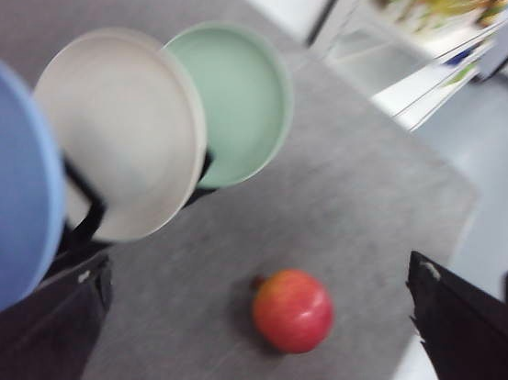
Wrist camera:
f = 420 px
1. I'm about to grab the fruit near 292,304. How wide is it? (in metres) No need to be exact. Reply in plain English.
To grasp the fruit near 292,304, the gripper must open about 0.08 metres.
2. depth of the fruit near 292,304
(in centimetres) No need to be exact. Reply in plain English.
From the lens, the fruit near 292,304 is about 41 centimetres away.
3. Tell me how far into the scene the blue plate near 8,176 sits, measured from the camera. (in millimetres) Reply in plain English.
From the viewpoint of this photo, the blue plate near 8,176 is 320 millimetres away.
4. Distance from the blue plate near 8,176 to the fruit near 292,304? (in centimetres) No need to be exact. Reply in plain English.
Measured in 3D, the distance from the fruit near 292,304 to the blue plate near 8,176 is 27 centimetres.
